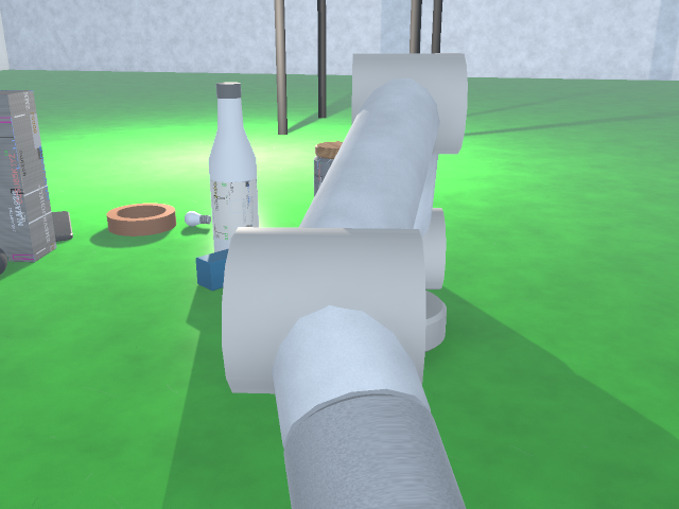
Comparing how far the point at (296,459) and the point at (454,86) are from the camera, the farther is the point at (454,86).
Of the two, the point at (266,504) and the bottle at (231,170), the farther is the bottle at (231,170).
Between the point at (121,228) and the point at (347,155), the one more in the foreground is the point at (347,155).
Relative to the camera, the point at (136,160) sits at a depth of 1518mm.
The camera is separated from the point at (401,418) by 231mm.
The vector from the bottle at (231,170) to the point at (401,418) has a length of 600mm.
